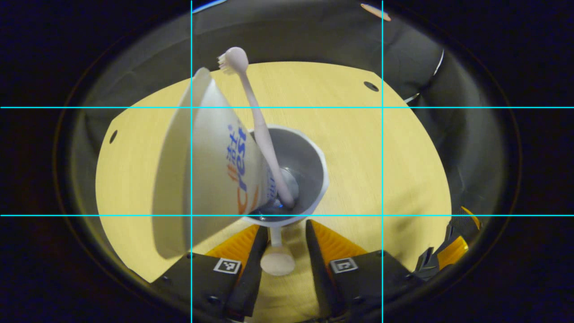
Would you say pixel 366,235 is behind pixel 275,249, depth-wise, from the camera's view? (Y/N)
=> Y
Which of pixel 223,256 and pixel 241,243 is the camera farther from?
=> pixel 241,243
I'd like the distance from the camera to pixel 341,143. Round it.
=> approximately 8 inches
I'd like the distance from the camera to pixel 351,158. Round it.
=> approximately 8 inches
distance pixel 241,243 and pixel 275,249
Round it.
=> approximately 1 inch
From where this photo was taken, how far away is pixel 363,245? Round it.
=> approximately 7 inches
